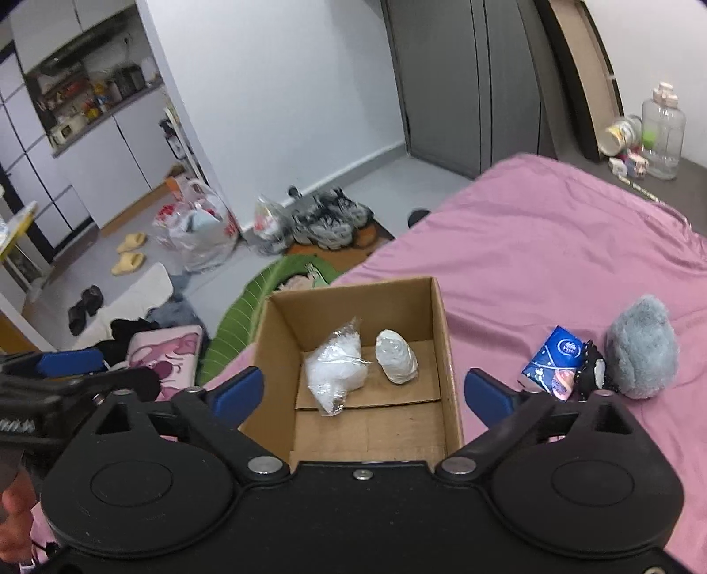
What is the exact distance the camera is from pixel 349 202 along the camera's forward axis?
1.234m

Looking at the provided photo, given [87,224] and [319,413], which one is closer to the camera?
[319,413]

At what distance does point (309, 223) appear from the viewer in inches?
46.63

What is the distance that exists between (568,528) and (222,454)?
0.217 feet

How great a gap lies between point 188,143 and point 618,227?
58.43 inches

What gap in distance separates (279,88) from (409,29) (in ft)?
2.043

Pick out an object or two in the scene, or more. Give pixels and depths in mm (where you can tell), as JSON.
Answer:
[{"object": "clear jug", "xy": [663, 132]}, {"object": "pink bed sheet", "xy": [552, 247], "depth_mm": 380}, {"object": "blue tissue pack", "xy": [552, 364], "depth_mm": 271}, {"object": "open cardboard box", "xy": [444, 353], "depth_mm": 235}, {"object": "grey plush toy", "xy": [643, 348], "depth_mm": 205}]

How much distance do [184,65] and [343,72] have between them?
26.17 inches

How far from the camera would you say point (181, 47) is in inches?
29.26

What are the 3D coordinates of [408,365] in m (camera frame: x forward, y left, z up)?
(0.293, -0.041, -0.067)

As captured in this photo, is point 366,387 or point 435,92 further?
point 435,92

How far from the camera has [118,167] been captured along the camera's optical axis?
1687 millimetres

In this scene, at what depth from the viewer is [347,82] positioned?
1207mm

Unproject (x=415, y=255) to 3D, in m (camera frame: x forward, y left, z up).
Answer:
(0.425, -0.068, 0.047)

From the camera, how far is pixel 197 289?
122.3cm

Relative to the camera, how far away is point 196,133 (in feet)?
3.176

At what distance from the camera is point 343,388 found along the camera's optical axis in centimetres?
29.8

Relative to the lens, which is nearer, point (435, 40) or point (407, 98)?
point (435, 40)
